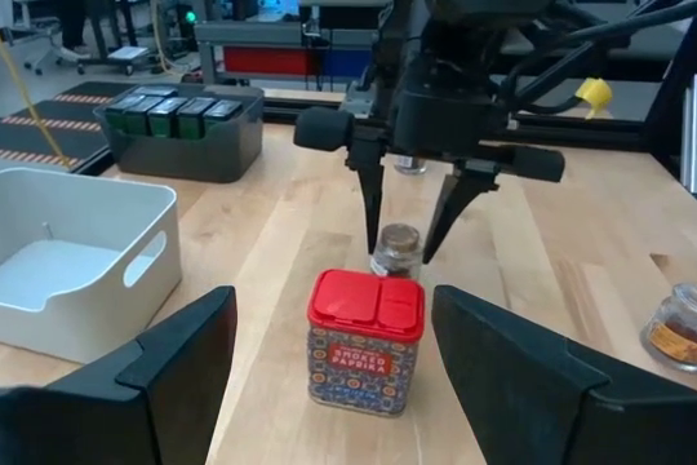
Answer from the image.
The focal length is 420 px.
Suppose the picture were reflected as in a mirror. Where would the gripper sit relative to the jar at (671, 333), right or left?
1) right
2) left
1
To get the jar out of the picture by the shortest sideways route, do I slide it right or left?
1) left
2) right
2
